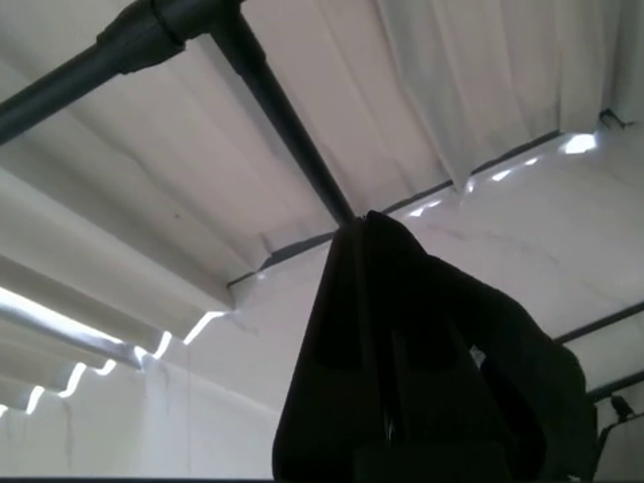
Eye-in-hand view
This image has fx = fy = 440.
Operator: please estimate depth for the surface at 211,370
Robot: 1.49 m
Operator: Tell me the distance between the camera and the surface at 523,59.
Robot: 1.22 m
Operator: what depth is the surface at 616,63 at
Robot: 1.19 m
